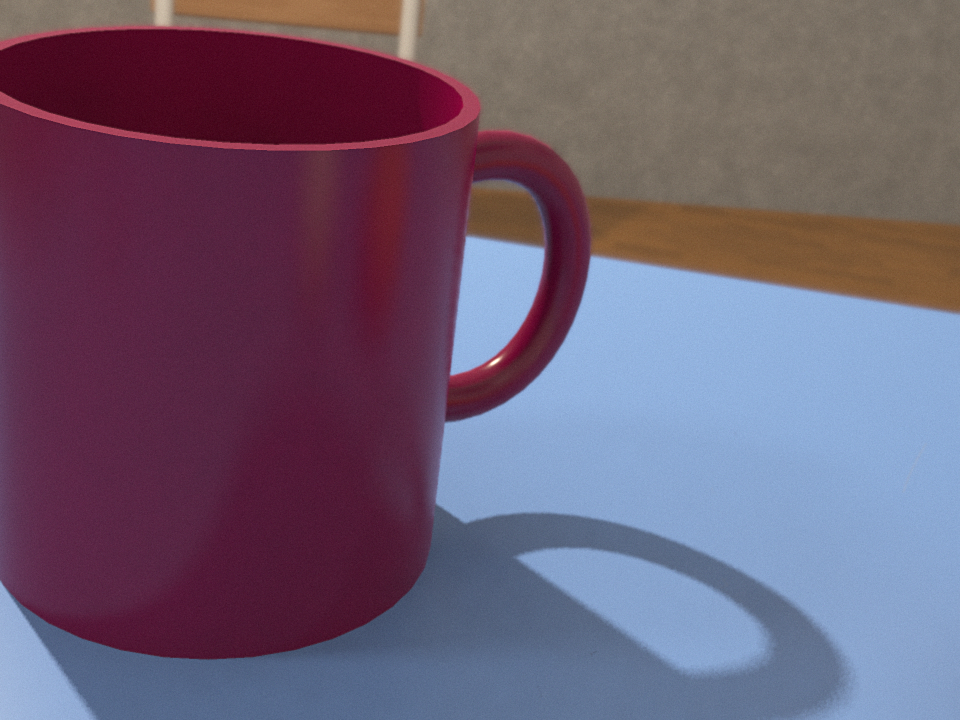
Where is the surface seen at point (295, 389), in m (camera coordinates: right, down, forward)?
(-0.029, 0.005, 0.201)

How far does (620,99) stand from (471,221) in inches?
21.10

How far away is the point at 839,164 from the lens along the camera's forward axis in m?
3.379

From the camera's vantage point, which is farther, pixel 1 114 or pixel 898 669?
pixel 898 669

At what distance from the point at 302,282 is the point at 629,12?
3097 mm

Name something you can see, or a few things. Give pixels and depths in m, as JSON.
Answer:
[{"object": "mug", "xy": [242, 327], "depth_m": 0.193}]

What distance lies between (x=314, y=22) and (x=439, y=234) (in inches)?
74.49

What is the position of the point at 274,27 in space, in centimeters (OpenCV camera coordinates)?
(-49.2, -79.6, 306.9)

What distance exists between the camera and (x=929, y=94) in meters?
3.324

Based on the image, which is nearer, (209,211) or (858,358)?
(209,211)

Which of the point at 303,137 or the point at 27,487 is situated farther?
the point at 303,137

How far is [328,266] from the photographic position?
19.4cm

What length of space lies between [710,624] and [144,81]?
0.152m

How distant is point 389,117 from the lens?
0.252 m

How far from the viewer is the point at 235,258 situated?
188 millimetres

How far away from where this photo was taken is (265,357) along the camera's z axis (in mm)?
196

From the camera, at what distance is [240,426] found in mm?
200

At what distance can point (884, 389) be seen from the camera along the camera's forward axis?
0.355 m
